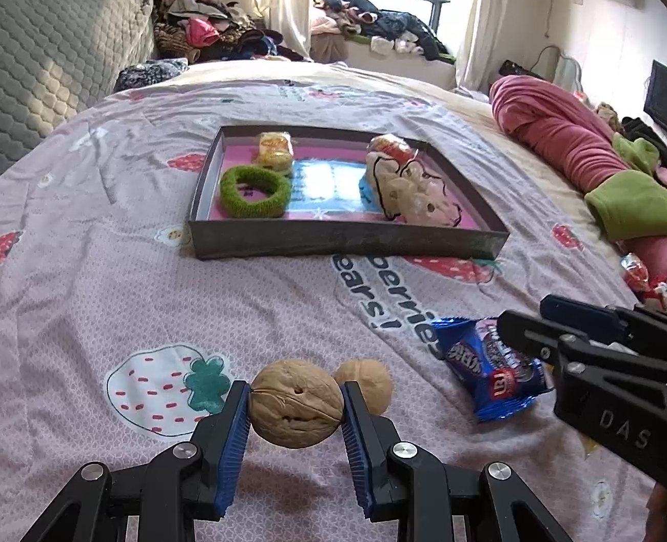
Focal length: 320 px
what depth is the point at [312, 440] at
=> Approximately 0.10 m.
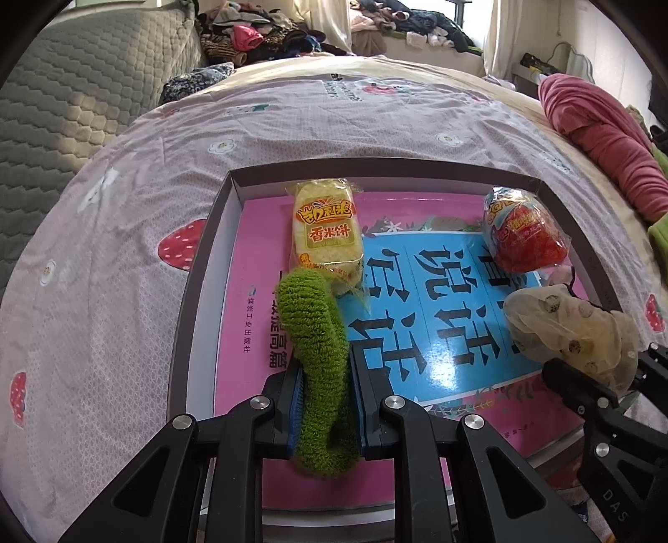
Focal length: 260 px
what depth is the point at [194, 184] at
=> Approximately 0.22 m.
